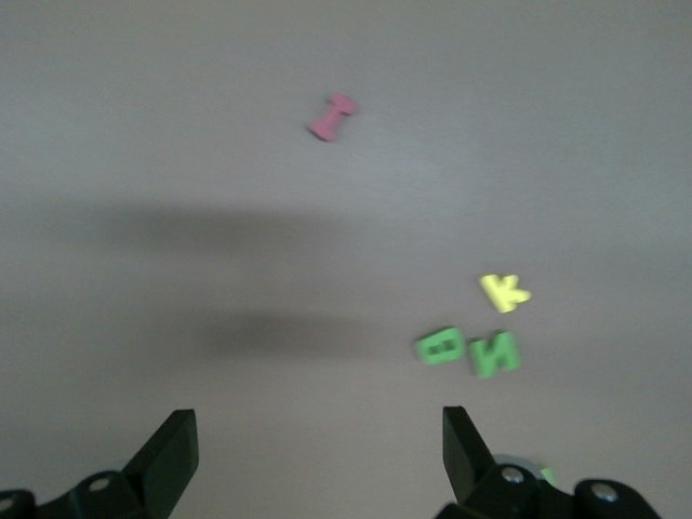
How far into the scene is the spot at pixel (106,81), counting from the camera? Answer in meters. 0.285
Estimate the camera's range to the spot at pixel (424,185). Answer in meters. 0.307
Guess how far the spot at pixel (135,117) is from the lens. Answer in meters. 0.289
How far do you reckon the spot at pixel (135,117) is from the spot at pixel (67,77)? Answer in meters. 0.051
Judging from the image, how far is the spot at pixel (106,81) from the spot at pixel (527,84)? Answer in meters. 0.296
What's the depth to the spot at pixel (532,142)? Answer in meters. 0.307
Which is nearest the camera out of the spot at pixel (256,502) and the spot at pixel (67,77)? spot at pixel (67,77)
